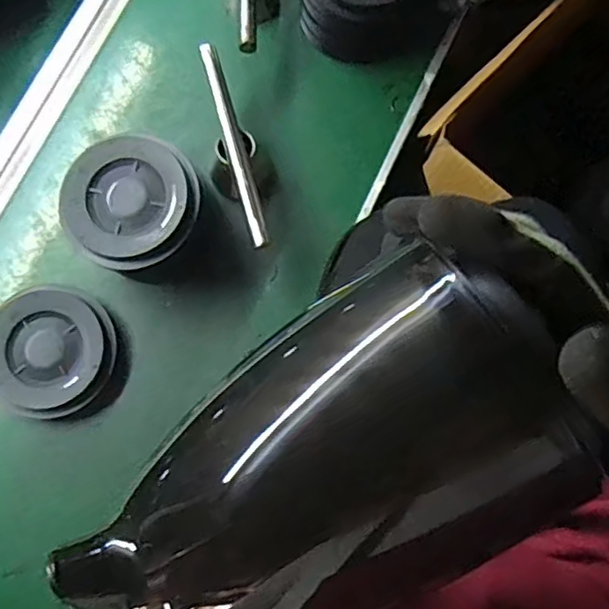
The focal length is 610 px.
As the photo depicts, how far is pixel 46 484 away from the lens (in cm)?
57.4

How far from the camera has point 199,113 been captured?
2.066 ft

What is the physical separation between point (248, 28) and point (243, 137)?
0.107 meters

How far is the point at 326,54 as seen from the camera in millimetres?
654

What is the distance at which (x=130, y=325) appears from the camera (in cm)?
59.2

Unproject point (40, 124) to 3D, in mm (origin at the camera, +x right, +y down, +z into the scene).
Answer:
(-273, -186, 626)

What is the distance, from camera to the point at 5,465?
0.572m

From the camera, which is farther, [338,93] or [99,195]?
[338,93]

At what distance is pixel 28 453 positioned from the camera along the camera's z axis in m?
0.575

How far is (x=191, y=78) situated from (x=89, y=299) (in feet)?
0.840

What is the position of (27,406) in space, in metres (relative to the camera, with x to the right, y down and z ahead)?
(-0.250, 0.092, 0.548)

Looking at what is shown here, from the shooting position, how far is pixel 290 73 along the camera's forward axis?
25.52 inches

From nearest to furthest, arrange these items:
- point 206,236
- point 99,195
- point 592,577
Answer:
point 592,577 → point 99,195 → point 206,236

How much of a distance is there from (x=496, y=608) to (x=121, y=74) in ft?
1.959

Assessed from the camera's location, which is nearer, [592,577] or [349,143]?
[592,577]

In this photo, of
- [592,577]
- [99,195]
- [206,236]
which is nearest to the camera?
[592,577]

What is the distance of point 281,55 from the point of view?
2.129 ft

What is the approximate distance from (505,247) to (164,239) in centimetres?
36.8

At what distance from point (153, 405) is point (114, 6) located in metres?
0.429

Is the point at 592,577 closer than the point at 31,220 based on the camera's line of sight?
Yes

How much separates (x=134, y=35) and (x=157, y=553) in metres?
0.551

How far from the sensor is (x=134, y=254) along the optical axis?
0.524 m

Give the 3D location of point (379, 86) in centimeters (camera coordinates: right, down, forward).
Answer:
(8.0, -23.2, 64.7)
